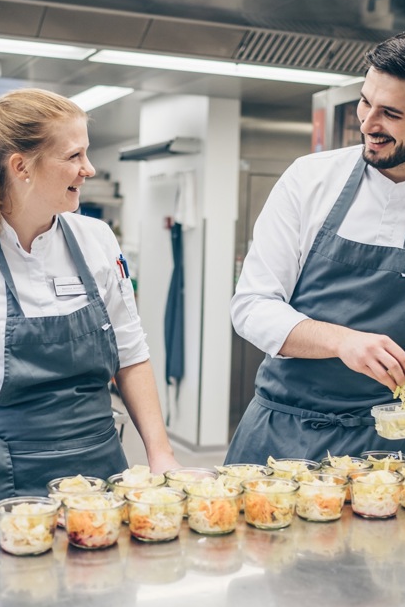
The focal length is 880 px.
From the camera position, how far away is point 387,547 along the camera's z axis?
1.51m

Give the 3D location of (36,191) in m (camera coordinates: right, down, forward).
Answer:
(-0.36, -0.24, 1.94)

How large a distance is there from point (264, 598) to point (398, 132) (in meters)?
1.19

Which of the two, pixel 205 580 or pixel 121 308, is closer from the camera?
pixel 205 580

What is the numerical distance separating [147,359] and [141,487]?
0.74m

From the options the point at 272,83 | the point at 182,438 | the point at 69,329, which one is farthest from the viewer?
the point at 182,438

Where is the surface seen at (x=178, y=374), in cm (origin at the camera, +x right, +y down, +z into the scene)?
(-19, 58, 712)

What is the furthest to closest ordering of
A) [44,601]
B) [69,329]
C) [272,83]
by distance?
[272,83] → [69,329] → [44,601]

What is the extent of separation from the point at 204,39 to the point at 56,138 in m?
2.97

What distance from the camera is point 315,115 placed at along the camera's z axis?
4.96 m

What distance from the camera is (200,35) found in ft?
15.3

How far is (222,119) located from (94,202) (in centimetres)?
460

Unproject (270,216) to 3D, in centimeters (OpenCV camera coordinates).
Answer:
(17, -22, 223)

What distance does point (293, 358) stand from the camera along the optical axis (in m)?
2.16

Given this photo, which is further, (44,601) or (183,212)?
(183,212)

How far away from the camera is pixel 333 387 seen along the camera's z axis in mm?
2114

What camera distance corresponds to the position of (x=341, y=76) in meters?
5.49

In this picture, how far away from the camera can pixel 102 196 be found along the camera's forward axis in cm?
1137

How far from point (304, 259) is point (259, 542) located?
0.90 m

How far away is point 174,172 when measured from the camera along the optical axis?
24.4ft

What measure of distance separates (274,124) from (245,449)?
5.37 metres

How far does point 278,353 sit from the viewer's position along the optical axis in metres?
2.03
